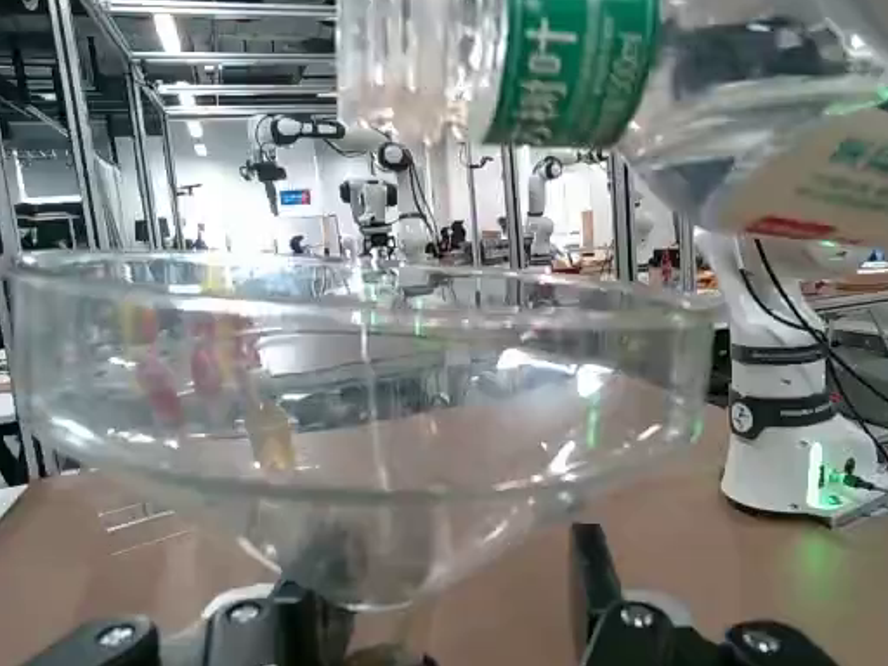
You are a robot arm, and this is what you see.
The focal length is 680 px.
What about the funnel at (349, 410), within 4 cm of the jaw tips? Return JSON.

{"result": false}

